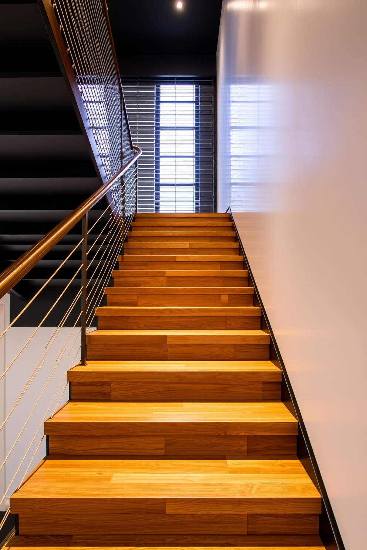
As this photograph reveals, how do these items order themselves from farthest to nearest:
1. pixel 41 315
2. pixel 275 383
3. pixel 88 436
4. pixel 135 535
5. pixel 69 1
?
pixel 41 315 → pixel 69 1 → pixel 275 383 → pixel 88 436 → pixel 135 535

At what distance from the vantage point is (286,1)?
1.63 m

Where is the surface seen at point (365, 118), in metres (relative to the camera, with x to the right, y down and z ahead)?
(0.44, -0.38, 0.91)

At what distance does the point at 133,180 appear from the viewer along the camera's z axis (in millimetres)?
4145

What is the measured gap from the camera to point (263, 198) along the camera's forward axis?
2162 millimetres

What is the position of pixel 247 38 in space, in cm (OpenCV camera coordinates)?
(46, -171, 271)

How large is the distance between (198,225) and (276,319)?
185 cm

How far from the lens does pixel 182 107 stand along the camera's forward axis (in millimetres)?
5453

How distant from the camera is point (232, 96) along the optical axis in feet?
11.5

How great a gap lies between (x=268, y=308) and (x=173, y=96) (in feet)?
14.5

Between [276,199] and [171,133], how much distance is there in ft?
13.2

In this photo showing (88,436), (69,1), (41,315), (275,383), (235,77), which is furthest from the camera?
(41,315)

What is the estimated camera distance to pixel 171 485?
4.03 feet

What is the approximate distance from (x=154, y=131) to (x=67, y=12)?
10.9 feet

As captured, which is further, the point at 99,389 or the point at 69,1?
the point at 69,1

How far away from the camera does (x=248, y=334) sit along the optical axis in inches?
79.8

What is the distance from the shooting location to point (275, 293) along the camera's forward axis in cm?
189

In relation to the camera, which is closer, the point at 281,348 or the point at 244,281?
the point at 281,348

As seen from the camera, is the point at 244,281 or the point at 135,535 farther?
the point at 244,281

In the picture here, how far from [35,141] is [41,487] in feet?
6.12

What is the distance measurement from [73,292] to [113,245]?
4.82 ft

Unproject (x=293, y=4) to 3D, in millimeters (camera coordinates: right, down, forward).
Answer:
(448, -1103, 1525)

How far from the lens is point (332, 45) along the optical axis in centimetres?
111
